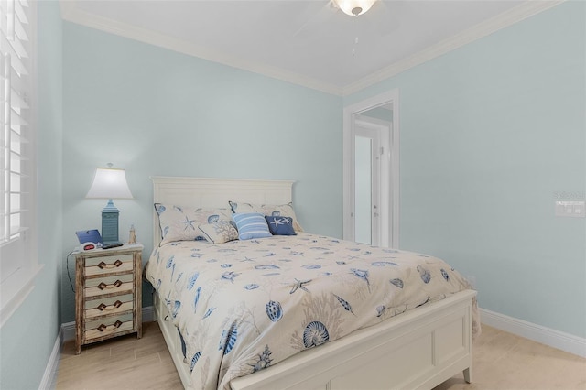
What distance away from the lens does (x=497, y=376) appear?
5.94ft

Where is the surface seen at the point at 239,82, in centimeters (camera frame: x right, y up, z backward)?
(-61, 128, -329)

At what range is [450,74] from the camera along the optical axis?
2.89m

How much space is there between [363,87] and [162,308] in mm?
3452

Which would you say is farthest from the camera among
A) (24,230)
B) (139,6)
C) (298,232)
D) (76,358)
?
(298,232)

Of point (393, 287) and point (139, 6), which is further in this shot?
point (139, 6)

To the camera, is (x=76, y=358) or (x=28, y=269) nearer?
(x=28, y=269)

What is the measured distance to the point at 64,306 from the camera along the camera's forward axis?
2342mm

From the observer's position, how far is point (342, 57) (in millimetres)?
3219

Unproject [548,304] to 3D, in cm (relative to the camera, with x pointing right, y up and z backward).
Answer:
(199, -85, -224)

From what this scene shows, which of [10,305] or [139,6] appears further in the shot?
[139,6]

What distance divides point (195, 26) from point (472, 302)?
10.3 ft

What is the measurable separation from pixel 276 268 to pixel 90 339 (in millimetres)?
1635

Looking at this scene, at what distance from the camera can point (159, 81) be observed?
2801 millimetres

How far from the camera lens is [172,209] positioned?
8.66 feet

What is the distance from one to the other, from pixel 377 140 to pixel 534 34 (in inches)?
102

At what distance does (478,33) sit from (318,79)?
1.81 metres

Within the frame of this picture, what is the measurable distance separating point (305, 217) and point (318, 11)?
7.59 feet

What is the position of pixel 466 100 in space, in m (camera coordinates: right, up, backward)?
(1.67, 0.91, -2.77)

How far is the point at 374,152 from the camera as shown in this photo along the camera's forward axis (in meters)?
4.86

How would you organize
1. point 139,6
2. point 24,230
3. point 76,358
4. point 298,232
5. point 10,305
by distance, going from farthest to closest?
point 298,232
point 139,6
point 76,358
point 24,230
point 10,305

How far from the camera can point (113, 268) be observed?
2195 mm

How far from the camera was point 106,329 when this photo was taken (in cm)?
216
